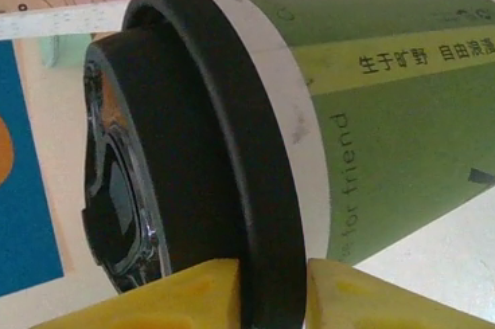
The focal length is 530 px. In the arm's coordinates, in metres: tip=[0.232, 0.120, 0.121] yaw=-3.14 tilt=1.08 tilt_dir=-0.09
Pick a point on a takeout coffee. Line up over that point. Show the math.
Takeout coffee: at (402, 122)
Going straight down, the gripper lands at: (364, 249)
Gap right in the image ≈ -0.010 m, ignoring height (the point only appears right of the landing spot because of the viewpoint)
Gap up in the image ≈ 0.019 m
Image right, in the arm's axes = (cos(yaw), sin(yaw)) = (cos(-3.14), sin(-3.14)) = (-1.000, -0.002)
Image up, in the arm's axes = (-sin(yaw), cos(yaw)) = (0.002, -1.000)
Move = gap right × image right + gap up × image up = -0.010 × (-1.000, -0.002) + 0.019 × (0.002, -1.000) = (0.010, -0.019) m
New position = tip + move = (0.232, 0.120) + (0.010, -0.019) = (0.242, 0.101) m
Distance to move = √(0.010² + (-0.019)²) = 0.021 m
Already lined up (within 0.02 m)? 0.021 ≥ 0.02, so no
